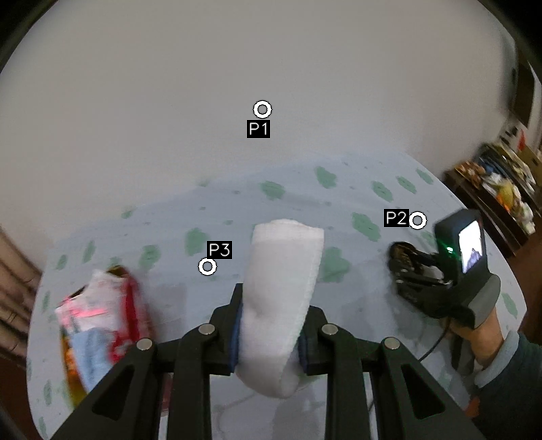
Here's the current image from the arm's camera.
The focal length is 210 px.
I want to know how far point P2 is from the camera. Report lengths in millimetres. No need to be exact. 335 mm.
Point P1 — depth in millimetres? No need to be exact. 357 mm.
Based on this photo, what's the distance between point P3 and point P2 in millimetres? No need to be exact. 398 mm.
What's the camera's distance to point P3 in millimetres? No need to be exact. 309 mm.
